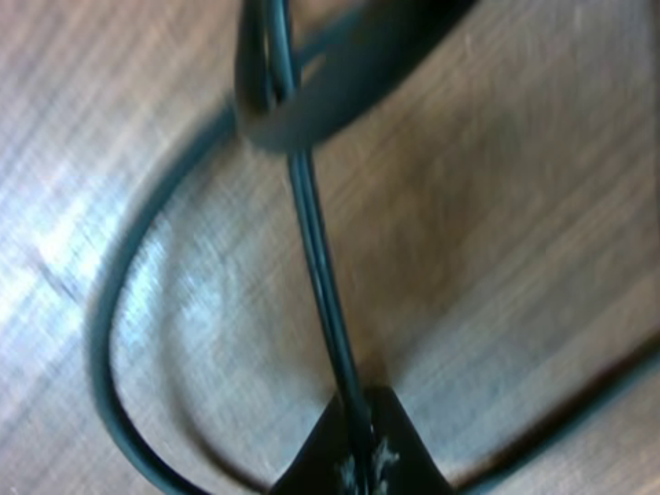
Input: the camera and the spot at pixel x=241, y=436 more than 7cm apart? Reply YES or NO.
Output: YES
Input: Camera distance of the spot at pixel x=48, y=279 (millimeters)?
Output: 88mm
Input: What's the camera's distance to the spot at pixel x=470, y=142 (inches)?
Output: 3.0in
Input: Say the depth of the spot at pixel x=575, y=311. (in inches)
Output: 3.4in
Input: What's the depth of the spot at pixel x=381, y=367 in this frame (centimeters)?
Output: 9.2cm
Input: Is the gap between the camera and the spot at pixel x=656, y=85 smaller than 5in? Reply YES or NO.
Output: YES
